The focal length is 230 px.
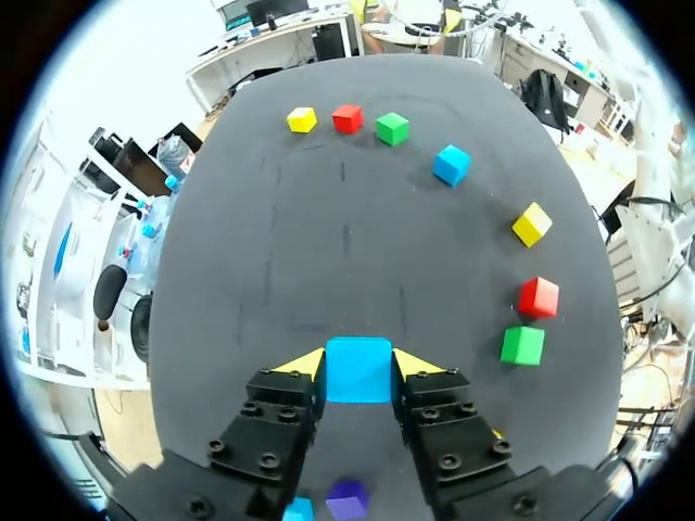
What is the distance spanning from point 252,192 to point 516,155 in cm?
37.8

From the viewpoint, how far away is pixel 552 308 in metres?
0.150

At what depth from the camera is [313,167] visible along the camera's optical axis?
10.61 inches

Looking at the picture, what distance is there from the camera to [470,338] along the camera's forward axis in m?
0.182

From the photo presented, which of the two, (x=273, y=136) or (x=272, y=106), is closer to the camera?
(x=273, y=136)

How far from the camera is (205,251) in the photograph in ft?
0.811

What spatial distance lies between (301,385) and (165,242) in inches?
13.97

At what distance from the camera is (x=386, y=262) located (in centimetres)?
21.6

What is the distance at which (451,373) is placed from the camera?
0.073 m

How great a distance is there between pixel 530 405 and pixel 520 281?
0.433 ft

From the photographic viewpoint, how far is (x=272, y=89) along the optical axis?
39.0cm

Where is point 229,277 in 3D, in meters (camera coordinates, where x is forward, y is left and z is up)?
(0.230, 0.146, -0.014)

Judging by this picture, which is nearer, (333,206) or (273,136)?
(333,206)

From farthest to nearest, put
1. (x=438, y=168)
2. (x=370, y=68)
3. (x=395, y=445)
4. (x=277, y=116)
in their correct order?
(x=370, y=68)
(x=277, y=116)
(x=438, y=168)
(x=395, y=445)

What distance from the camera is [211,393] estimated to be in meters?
0.185

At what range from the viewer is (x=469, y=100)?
301 mm

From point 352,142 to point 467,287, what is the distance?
232mm

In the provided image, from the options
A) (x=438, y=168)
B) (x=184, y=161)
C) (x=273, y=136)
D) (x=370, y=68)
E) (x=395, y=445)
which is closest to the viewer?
(x=395, y=445)

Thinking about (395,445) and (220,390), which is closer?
(395,445)

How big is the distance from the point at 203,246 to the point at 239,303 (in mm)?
105

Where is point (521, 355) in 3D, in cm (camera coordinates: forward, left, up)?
(14.3, -13.5, -7.5)

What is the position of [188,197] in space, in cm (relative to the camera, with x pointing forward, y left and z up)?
(29.2, 28.3, 11.4)

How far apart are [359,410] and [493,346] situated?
0.442ft
